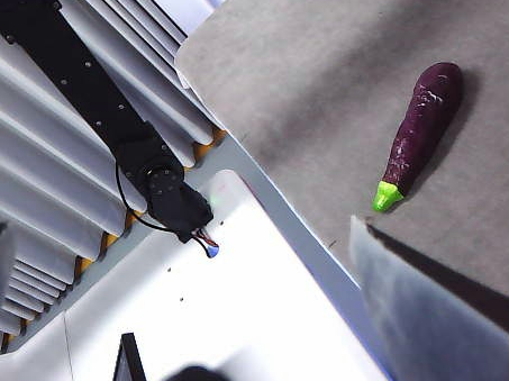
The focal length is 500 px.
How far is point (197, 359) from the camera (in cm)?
54.4
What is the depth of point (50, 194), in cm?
178.4
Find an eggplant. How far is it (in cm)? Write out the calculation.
Pixel: (435, 99)
Edge pixels: (396, 201), (450, 63)
Apparent span = sqrt((450 - 396)^2 + (201 - 63)^2) = 148 px
True span ≈ 15.1 cm
Distance = focal length * true span / apparent span = 500 * 15.1 / 148 = 51.0 cm
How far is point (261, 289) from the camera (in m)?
0.542
